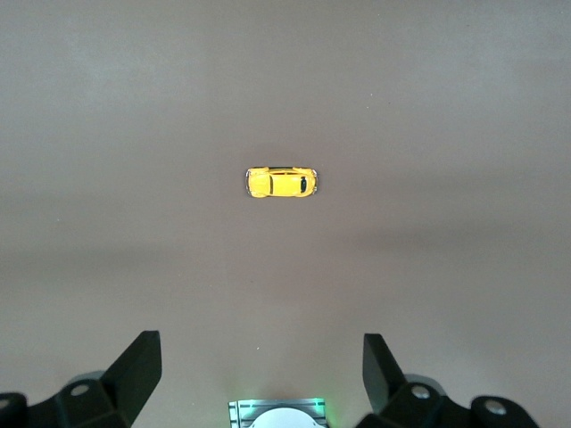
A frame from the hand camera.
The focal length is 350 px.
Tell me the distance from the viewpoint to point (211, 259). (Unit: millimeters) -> The depth is 605mm.
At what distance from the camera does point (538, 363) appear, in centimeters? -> Approximately 67.3cm.
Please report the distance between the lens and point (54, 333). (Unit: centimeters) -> Estimated at 64.7cm.
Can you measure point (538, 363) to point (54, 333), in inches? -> The distance is about 36.9in.
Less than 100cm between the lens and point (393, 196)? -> Yes
